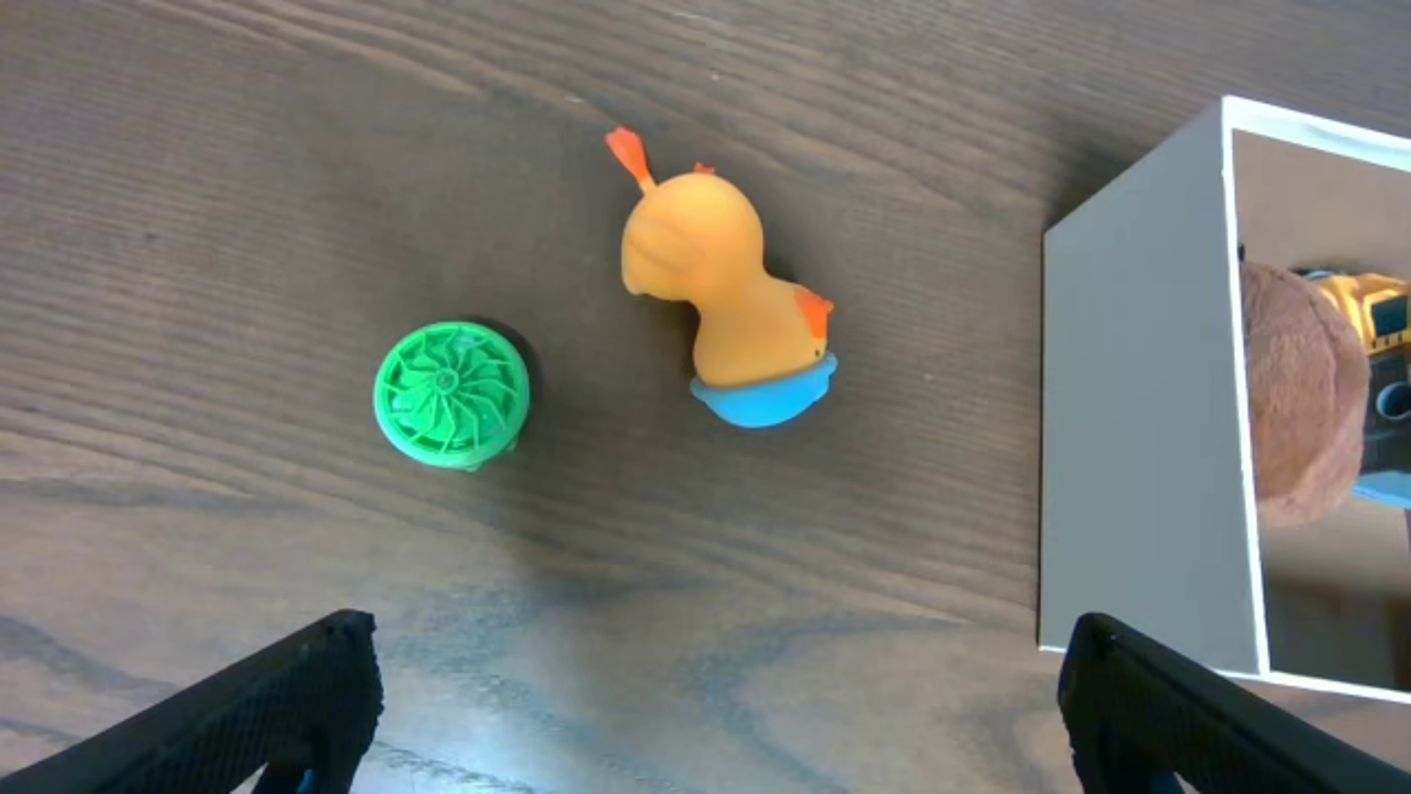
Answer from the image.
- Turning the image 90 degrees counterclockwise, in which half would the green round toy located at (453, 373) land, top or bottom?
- bottom
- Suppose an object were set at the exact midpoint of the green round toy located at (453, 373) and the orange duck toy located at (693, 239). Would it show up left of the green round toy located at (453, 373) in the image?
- no
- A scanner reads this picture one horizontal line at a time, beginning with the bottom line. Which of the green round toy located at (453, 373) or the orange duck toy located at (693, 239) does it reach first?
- the green round toy
